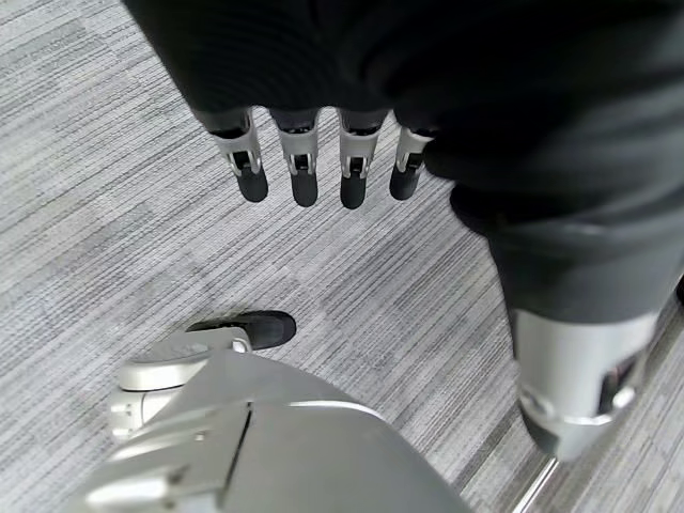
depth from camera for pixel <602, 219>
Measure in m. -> Roughly 0.053 metres
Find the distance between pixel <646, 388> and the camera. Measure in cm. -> Roughly 85.1 centimetres
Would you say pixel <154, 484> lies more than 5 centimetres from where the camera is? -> Yep
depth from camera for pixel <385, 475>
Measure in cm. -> Roughly 9.7 centimetres
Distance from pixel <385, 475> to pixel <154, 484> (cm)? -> Roughly 7.0 centimetres
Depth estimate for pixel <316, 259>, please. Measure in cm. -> Roughly 61.5 centimetres
